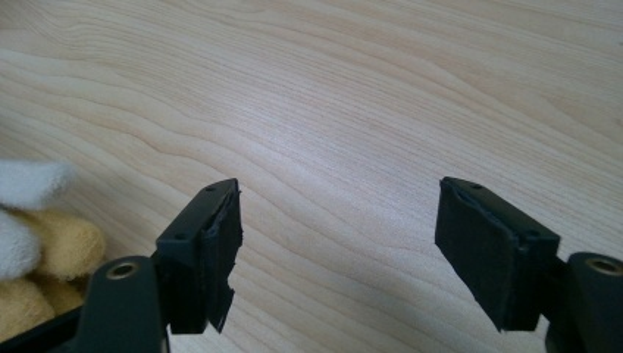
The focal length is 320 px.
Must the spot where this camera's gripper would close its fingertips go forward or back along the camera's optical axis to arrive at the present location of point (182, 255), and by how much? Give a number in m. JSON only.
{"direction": "back", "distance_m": 0.047}

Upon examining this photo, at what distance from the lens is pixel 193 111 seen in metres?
0.195

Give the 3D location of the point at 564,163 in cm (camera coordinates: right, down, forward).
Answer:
(12.4, -0.6, 15.5)

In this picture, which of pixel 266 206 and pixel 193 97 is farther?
pixel 193 97

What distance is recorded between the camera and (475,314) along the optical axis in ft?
0.424

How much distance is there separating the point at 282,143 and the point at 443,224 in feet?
0.335

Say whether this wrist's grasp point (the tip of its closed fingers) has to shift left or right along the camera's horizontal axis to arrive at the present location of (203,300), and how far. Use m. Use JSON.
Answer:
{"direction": "left", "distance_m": 0.032}

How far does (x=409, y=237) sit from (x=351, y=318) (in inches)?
1.73

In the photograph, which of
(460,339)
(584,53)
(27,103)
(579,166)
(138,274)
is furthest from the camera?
(27,103)

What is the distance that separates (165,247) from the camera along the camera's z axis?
0.065m

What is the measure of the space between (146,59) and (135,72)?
1.3 centimetres

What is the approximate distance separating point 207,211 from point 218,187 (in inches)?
0.64

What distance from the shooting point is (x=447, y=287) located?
0.442 feet

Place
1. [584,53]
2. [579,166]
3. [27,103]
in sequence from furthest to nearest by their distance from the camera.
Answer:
[27,103]
[584,53]
[579,166]

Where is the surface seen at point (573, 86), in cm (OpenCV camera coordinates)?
(14.4, -5.0, 17.4)

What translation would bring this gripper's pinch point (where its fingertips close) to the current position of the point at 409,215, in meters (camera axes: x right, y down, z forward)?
(0.038, 0.012, 0.038)

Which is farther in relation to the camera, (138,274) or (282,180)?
(282,180)

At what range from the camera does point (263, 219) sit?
157 mm

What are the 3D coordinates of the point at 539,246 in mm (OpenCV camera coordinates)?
(47, 14, 65)

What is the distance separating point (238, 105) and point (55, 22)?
19.5 cm

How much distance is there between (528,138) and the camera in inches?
6.41

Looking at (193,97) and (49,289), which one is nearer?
(49,289)

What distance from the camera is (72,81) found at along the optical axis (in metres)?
0.221

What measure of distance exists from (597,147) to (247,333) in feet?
0.617

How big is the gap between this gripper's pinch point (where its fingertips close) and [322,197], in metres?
0.047

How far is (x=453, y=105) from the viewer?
6.95 inches

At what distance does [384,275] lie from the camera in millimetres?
139
